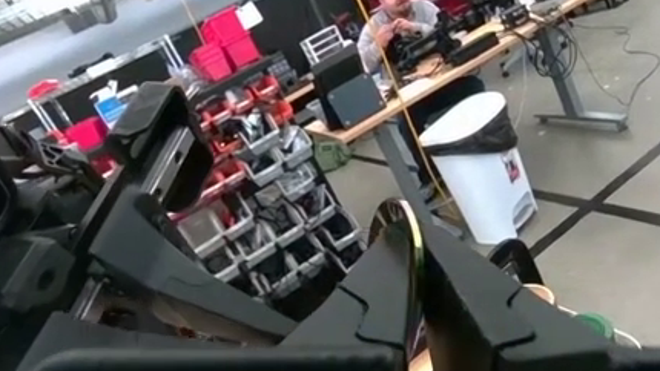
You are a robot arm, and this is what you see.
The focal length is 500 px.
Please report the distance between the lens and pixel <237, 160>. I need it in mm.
approx. 2159 mm

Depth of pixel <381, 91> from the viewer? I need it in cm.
approx. 230.9 cm

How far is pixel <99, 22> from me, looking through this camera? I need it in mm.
approx. 4309 mm

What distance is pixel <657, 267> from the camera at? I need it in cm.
approx. 170.1 cm

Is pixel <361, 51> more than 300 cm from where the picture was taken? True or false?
false

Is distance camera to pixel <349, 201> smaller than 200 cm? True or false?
false

